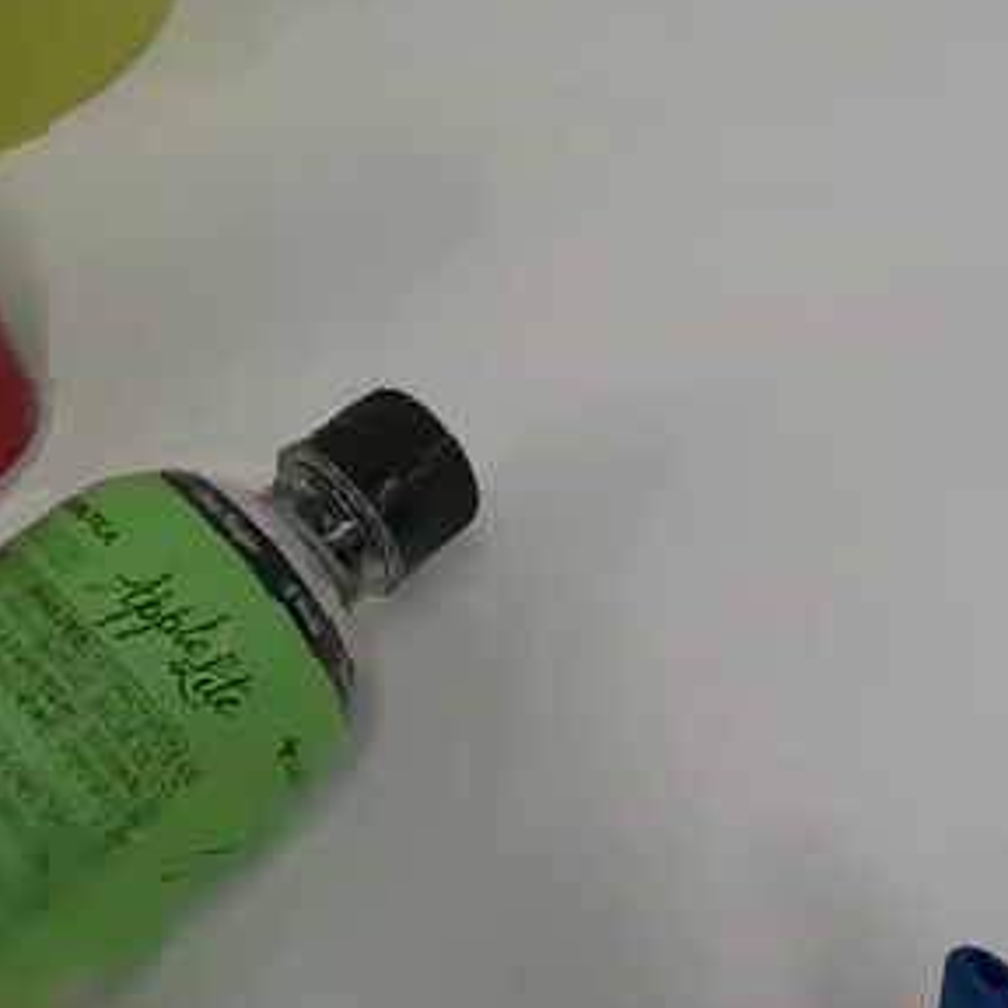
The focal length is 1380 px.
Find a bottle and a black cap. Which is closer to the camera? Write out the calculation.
Bottle: at (36, 778), depth ≈ 19.4 cm
Black cap: at (414, 474), depth ≈ 23.8 cm
Depths: 19.4 < 23.8
Closer: bottle
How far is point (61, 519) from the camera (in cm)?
21.6
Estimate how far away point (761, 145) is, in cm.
33.2
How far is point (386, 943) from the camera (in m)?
0.234
